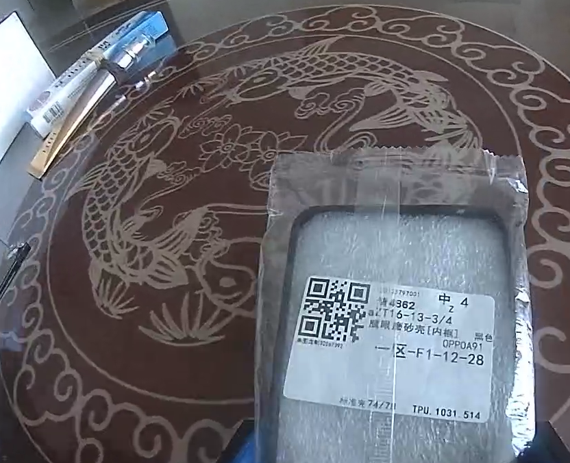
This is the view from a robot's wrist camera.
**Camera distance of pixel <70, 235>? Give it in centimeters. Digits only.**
22.0

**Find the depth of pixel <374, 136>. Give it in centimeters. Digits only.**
19.2

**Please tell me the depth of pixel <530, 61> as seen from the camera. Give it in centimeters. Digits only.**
20.4

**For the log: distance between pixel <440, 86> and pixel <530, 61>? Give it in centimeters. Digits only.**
6.3

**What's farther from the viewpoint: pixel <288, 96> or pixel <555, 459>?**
pixel <288, 96>

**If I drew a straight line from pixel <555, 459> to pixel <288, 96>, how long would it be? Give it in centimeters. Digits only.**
21.1

